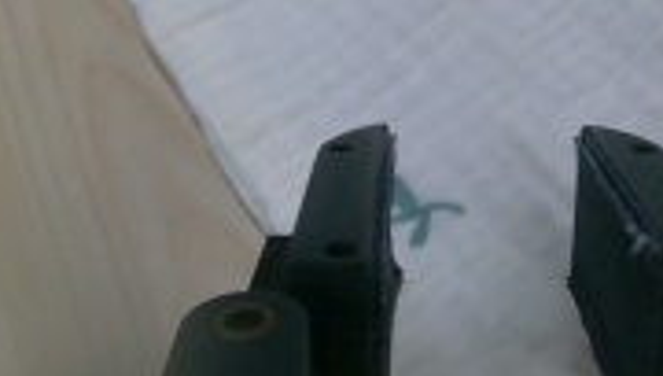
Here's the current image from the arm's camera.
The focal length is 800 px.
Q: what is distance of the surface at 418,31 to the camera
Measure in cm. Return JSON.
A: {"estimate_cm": 14.9}
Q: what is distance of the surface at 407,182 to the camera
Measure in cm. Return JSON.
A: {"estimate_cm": 13.6}
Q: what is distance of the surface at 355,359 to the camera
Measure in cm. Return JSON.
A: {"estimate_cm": 7.3}
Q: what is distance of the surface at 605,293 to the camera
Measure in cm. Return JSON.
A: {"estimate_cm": 8.4}
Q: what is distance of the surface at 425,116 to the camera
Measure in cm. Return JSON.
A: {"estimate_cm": 14.1}
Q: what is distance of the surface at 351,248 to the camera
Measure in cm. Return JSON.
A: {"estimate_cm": 7.4}
